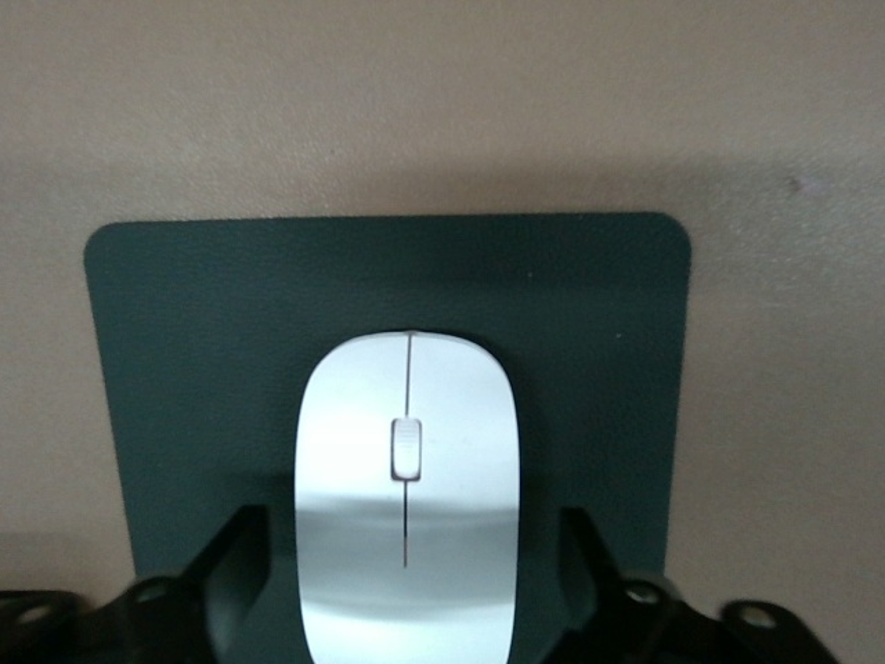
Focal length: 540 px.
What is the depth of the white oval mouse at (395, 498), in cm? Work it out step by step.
True span ~ 5.9 cm
Endpoints: (295, 498), (519, 498)
Apparent span = 519 - 295 = 224 px
Distance from the camera = focal length * true span / apparent span = 540 * 5.9 / 224 = 14.2 cm
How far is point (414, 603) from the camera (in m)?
0.146
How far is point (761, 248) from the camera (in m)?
0.144
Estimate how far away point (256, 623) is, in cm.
17.1
